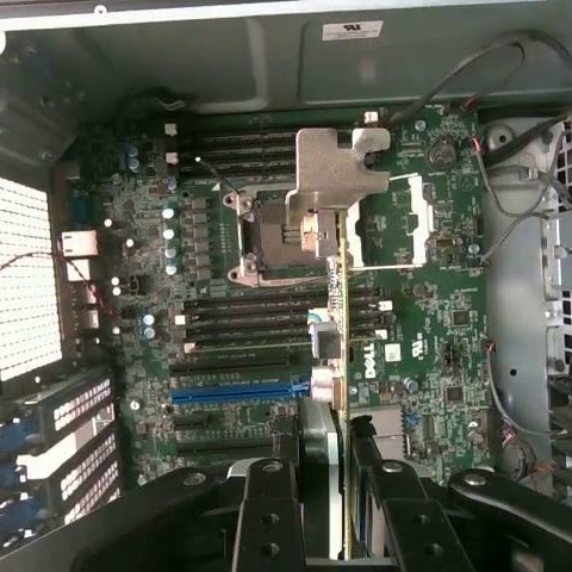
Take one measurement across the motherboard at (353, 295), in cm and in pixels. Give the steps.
True size ~ 28.2 cm
Opposite edges: (110, 307), (484, 289)
Size in the image = sqrt((484 - 110)**2 + (307 - 289)**2) = 374 px
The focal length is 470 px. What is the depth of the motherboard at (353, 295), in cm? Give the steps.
Distance = focal length * true size / size in the image = 470 * 28.2 / 374 = 35.4 cm
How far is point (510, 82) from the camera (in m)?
0.321
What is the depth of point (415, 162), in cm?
35.2
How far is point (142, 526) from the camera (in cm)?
8.3
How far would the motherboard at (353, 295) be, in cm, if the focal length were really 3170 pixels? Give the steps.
Distance = focal length * true size / size in the image = 3170 * 28.2 / 374 = 239.0 cm
